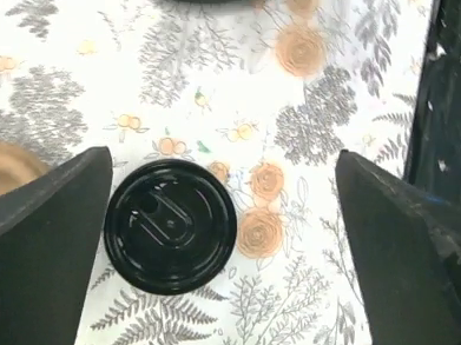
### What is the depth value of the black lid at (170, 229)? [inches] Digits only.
12.8

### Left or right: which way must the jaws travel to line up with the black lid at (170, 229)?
left

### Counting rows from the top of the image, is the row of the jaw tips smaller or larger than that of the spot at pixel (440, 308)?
smaller

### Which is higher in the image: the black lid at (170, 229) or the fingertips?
the fingertips

